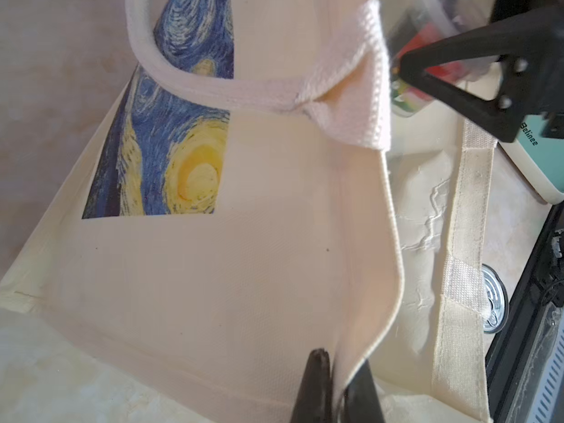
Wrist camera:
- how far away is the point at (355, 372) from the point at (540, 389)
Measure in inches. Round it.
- ~21 inches
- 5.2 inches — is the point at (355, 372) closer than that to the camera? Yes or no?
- yes
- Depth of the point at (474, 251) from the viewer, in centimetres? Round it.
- Approximately 26 centimetres.
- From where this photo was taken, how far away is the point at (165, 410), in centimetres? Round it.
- Estimated at 31 centimetres.
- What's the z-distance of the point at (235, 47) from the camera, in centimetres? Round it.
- I'd estimate 15 centimetres.
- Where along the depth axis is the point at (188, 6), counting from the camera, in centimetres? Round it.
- The point at (188, 6) sits about 18 centimetres away.
